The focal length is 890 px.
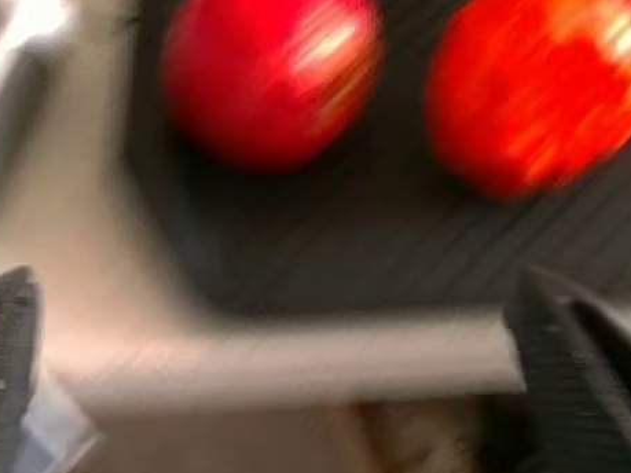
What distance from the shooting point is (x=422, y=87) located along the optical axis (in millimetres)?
406

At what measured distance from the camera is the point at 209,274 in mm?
365

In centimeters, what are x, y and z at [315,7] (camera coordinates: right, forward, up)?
(-0.2, 34.4, 8.5)

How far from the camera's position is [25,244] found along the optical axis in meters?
0.400

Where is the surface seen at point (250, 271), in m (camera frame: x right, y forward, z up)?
(-0.028, 0.367, -0.014)

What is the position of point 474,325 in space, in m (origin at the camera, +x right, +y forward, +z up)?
(0.059, 0.346, -0.034)

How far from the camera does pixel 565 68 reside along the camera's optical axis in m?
0.324

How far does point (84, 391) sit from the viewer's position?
1.204ft

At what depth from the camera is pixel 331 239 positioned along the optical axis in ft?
1.217

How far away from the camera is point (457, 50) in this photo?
33.9 centimetres

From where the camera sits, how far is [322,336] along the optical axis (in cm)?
35.4

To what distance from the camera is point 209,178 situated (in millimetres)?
385
